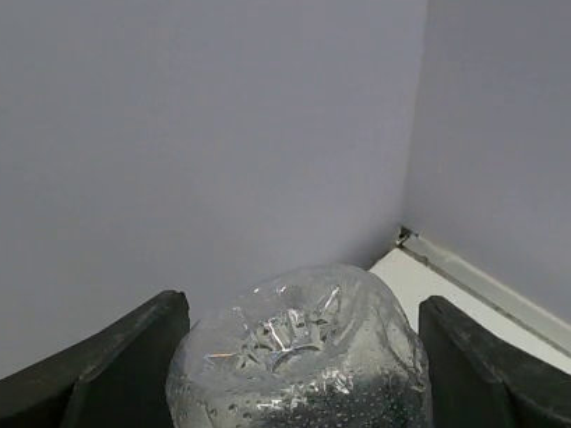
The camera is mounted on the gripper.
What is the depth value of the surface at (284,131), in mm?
446
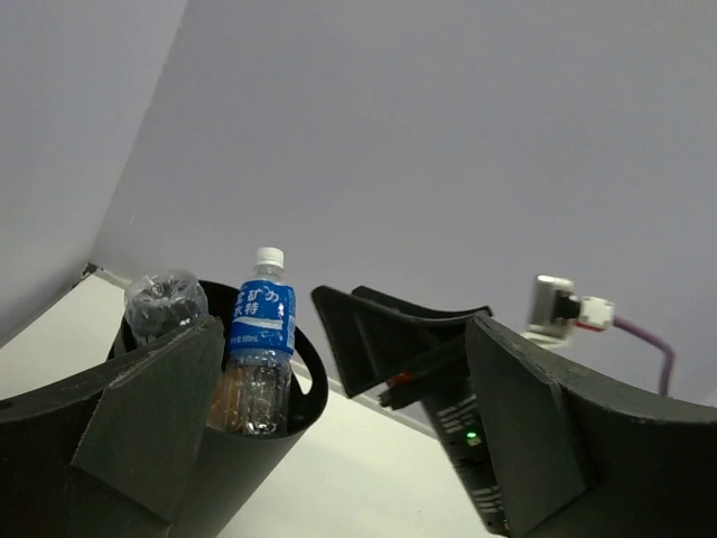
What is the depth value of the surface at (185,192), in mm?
714
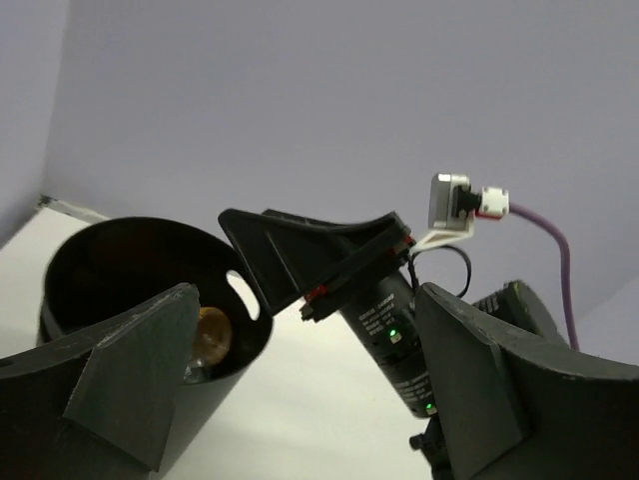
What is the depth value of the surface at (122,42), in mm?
560
